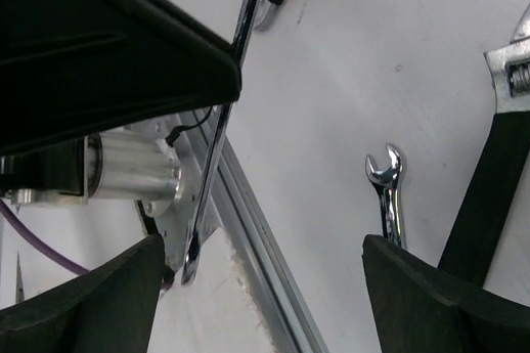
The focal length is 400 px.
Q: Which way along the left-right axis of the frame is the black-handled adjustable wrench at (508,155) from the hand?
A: right
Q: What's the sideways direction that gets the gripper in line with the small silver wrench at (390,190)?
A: right
